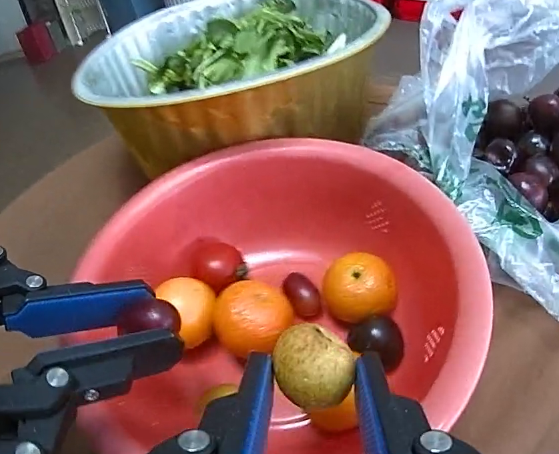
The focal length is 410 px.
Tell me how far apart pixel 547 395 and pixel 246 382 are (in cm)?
16.2

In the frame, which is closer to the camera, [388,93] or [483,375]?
[483,375]

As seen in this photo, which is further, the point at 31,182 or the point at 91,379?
the point at 31,182

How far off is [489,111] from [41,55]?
3034 millimetres

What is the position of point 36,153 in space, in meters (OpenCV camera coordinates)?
(-1.013, -0.321, 1.470)

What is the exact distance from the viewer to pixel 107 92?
0.991 ft

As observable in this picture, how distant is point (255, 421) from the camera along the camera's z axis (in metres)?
0.085

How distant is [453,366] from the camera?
13.1cm

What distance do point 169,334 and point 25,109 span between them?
7.597ft

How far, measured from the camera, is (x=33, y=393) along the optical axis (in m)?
0.092

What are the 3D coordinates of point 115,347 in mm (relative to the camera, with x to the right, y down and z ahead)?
(-54, 38, 121)

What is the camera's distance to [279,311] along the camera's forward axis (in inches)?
7.48

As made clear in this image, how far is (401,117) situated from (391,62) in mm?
1286

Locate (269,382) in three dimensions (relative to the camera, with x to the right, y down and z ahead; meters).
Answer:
(-0.003, 0.042, 0.104)

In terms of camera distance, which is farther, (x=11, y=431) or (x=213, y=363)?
(x=213, y=363)

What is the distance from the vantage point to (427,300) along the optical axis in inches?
7.06

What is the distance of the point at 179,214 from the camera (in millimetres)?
231

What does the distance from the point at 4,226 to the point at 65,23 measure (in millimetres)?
2758

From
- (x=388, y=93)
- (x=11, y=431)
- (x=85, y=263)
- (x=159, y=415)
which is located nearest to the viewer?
(x=11, y=431)

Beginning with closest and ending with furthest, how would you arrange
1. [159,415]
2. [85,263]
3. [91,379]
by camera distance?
[91,379], [159,415], [85,263]

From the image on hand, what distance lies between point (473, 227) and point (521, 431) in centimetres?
10.5

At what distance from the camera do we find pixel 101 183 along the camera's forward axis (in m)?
0.344

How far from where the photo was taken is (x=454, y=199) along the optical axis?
18.9cm
